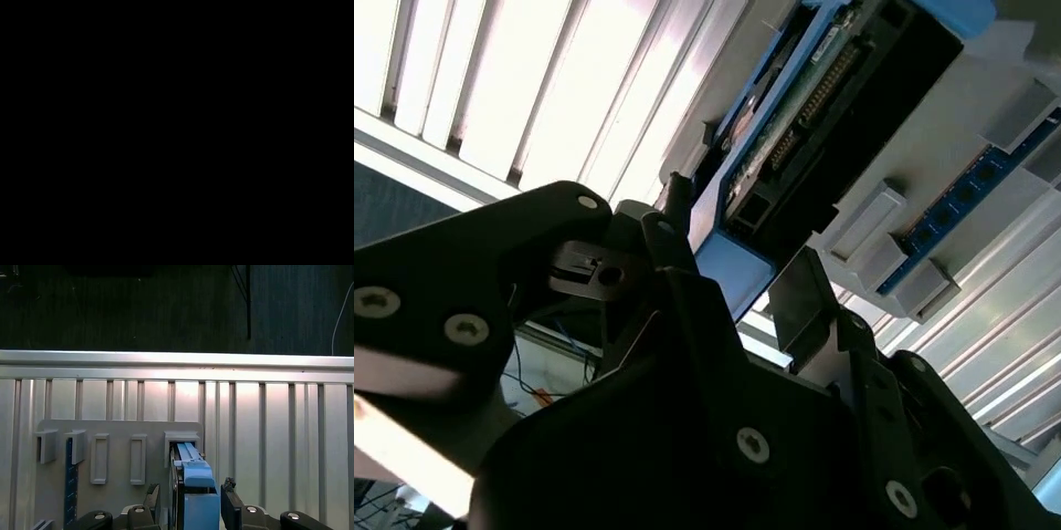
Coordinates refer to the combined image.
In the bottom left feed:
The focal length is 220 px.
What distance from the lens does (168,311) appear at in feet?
3.68

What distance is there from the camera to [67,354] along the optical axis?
280 mm

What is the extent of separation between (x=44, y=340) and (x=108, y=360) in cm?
104.2

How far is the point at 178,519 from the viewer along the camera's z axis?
0.410 feet

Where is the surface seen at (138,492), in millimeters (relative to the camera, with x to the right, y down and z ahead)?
(-48, 113, 265)

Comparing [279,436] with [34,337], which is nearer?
[279,436]

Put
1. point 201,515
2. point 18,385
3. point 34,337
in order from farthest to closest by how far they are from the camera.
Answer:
point 34,337 → point 18,385 → point 201,515

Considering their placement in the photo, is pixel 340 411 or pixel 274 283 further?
pixel 274 283

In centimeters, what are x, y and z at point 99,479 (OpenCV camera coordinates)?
(-9.2, 9.5, 25.8)

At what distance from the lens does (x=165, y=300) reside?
44.29 inches

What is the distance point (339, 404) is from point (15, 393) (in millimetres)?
424

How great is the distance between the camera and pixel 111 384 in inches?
11.22

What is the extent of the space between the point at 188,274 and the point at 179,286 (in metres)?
0.08

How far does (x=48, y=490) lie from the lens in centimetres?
26.6

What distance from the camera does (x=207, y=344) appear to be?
1.12 meters

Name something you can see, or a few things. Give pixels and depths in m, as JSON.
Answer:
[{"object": "disk", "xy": [194, 477], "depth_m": 0.123}, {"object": "blue memory stick", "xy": [69, 481], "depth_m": 0.246}]

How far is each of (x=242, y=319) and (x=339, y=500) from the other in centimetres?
102.4

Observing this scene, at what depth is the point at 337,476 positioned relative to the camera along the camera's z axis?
0.925ft
